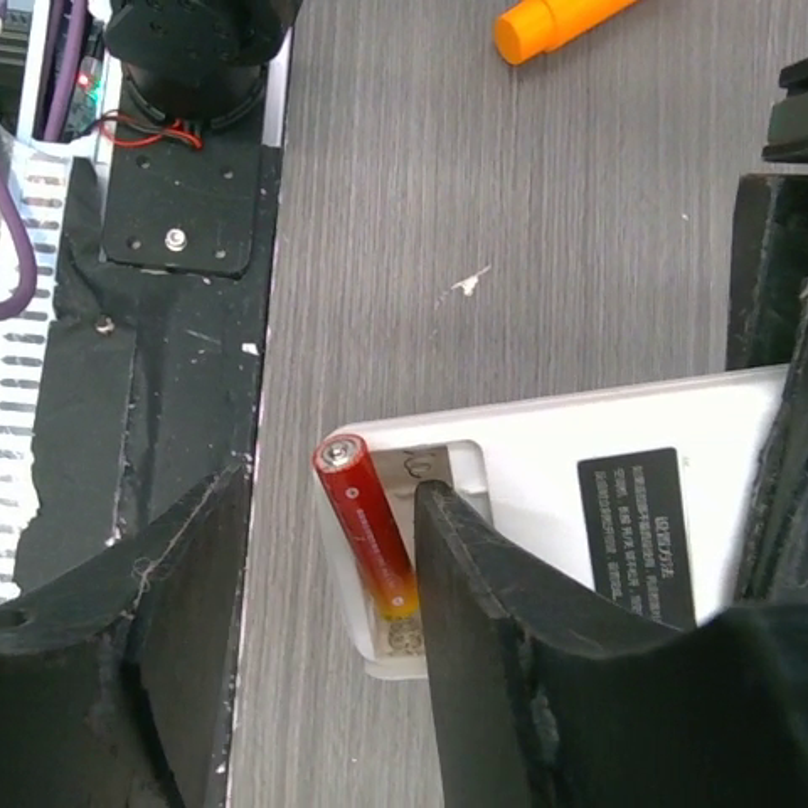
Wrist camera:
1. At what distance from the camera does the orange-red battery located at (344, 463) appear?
The z-distance from the camera to the orange-red battery is 12.9 centimetres.
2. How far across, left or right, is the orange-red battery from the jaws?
The lateral move that lines the hand up with the orange-red battery is 0.4 centimetres right.
